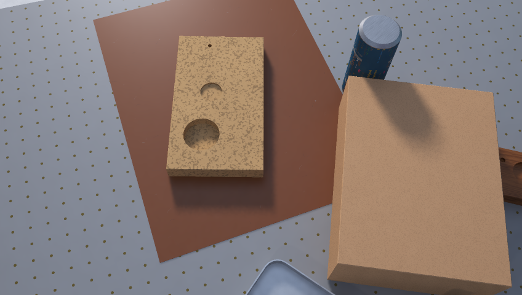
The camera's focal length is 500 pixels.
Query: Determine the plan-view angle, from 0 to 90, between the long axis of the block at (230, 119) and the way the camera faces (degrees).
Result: approximately 2 degrees
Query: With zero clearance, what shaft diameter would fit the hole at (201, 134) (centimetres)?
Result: approximately 5 cm
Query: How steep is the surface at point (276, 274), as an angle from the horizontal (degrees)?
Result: approximately 0 degrees
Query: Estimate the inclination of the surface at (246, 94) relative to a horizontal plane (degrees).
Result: approximately 0 degrees
